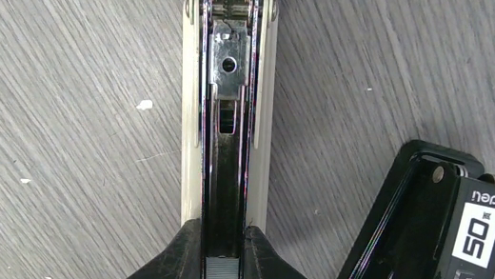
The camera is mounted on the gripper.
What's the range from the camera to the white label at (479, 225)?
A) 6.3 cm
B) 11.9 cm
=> B)
